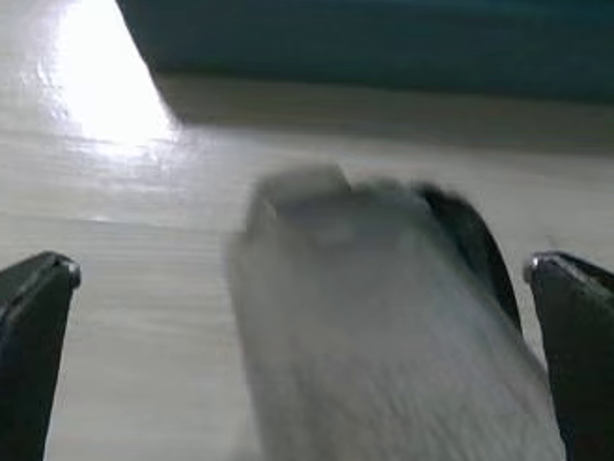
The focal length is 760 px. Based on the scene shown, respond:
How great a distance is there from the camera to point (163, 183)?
560 mm

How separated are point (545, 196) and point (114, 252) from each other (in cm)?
33.6

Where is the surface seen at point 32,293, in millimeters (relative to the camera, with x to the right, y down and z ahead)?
(-33, 8, 89)

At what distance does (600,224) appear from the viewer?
61.8 centimetres

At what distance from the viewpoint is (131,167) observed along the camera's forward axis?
55.8 cm

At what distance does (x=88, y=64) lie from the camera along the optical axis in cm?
55.6

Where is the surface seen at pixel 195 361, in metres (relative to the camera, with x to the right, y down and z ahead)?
(-0.081, 0.095, 0.553)

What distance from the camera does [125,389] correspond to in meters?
0.548

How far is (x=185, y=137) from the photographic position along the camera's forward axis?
56.2 cm

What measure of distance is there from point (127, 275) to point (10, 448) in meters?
0.481

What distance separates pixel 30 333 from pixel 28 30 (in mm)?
522

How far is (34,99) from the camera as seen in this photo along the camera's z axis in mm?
552

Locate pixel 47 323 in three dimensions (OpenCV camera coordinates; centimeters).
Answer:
(-3.3, 1.2, 9.4)

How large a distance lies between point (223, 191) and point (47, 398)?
18.48 inches

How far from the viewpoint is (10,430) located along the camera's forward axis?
82 millimetres

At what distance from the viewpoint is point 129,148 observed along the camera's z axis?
21.95 inches
